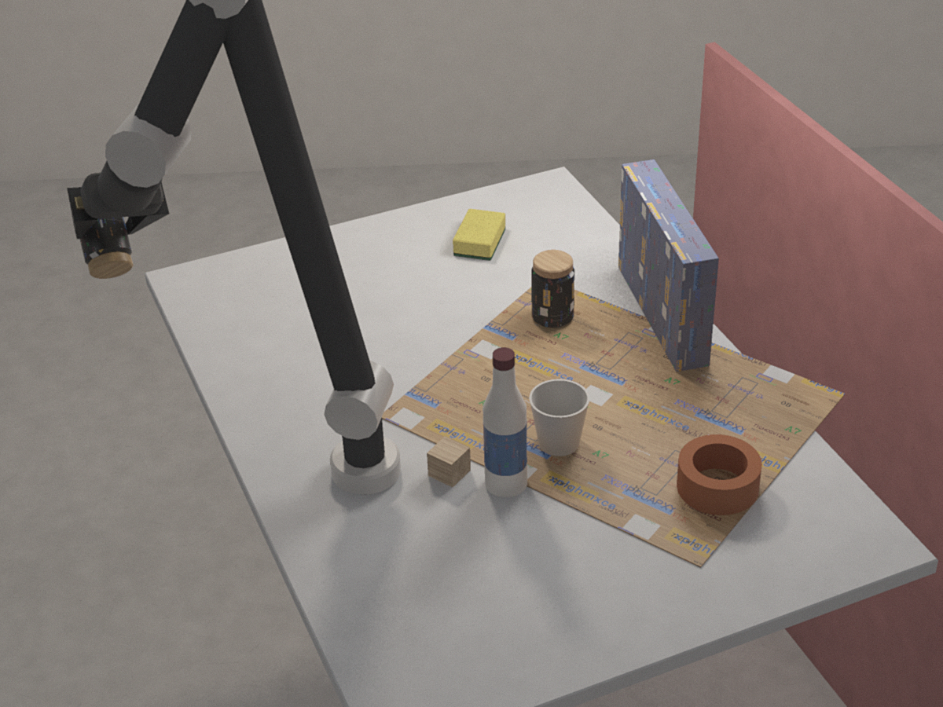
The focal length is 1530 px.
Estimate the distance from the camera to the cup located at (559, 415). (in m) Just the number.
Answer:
2.2
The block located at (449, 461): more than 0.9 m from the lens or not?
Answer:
Yep
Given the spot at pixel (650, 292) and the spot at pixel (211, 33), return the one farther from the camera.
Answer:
spot at pixel (650, 292)
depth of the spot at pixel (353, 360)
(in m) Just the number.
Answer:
2.0
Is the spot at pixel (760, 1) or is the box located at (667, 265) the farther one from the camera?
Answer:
spot at pixel (760, 1)
